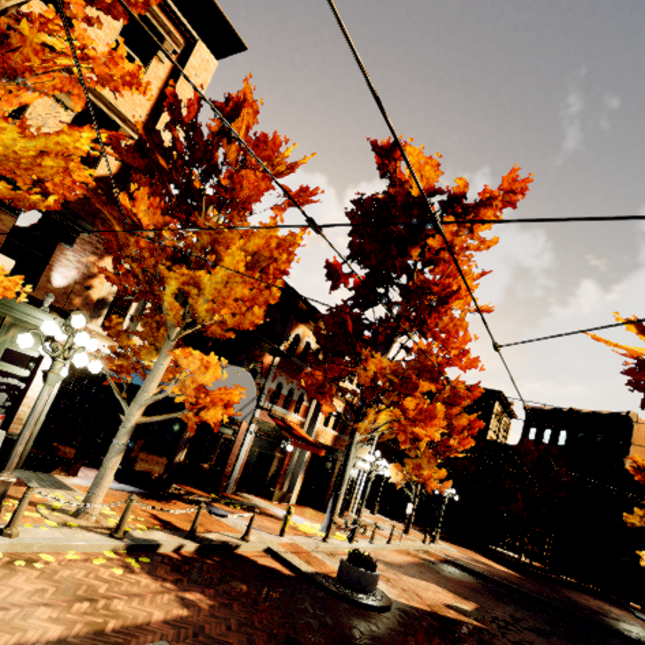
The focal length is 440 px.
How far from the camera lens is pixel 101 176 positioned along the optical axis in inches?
460

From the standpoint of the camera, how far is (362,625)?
27.8 feet

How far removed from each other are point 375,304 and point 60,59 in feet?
50.8

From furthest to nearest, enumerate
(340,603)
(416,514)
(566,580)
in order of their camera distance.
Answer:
(416,514), (566,580), (340,603)

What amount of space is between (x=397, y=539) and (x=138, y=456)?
48.9 feet

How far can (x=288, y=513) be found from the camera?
529 inches

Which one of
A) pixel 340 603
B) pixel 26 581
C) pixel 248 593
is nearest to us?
pixel 26 581

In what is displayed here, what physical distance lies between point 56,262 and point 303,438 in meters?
13.1

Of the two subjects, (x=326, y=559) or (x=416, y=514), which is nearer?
(x=326, y=559)

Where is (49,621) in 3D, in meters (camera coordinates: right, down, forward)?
(-3.34, 3.66, 5.04)

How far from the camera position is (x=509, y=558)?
1379 inches

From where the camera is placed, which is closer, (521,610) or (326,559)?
(326,559)

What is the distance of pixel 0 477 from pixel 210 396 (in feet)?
12.3

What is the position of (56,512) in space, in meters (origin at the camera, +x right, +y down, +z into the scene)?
(-5.39, 3.85, 8.50)

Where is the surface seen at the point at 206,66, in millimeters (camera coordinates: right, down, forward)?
(-3539, -7715, 13757)

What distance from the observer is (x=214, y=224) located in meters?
9.45

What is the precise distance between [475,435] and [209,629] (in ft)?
144

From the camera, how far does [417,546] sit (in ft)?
72.0

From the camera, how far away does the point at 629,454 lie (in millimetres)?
35649

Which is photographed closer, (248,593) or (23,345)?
(23,345)

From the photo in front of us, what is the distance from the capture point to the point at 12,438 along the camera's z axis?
31.9 ft

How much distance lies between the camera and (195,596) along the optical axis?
281 inches

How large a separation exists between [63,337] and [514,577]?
87.5 feet
